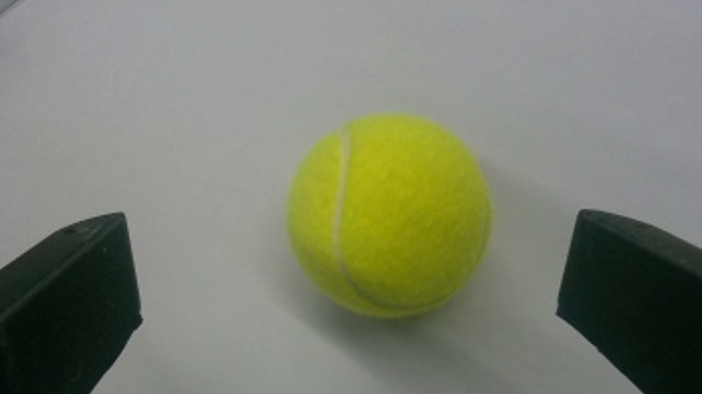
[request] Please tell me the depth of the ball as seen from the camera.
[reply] 11.3 cm
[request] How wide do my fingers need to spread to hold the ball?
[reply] 6.0 cm
